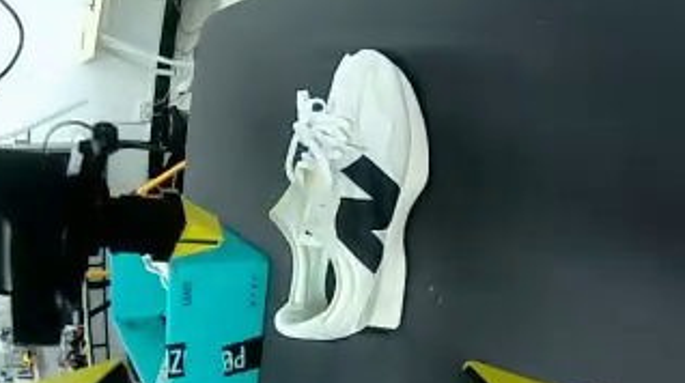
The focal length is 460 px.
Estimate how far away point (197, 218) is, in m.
0.302
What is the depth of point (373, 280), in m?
0.417
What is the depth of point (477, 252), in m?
0.374
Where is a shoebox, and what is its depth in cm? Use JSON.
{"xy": [188, 313], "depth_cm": 60.9}
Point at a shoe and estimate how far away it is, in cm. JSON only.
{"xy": [356, 151], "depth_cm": 40.3}
